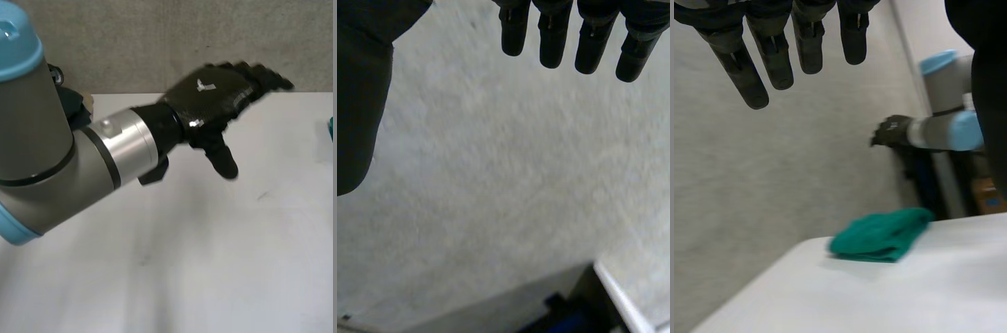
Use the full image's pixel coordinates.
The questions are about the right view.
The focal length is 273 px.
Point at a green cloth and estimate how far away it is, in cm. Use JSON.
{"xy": [880, 236], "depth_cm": 57.5}
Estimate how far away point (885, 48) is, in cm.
206.5
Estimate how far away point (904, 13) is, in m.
2.38
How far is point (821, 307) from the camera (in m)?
0.51
